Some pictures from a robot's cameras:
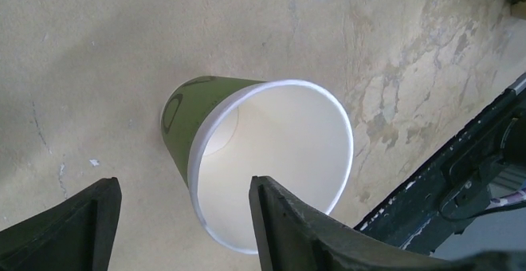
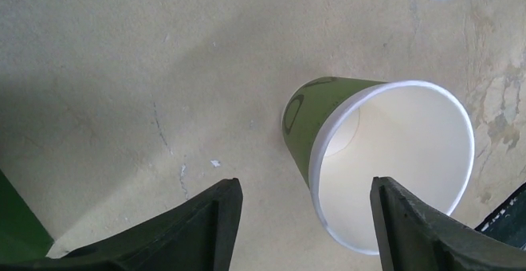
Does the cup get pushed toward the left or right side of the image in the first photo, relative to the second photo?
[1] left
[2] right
1
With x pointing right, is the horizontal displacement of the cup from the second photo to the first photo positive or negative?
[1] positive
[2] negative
2
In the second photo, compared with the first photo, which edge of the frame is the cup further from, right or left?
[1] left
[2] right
1
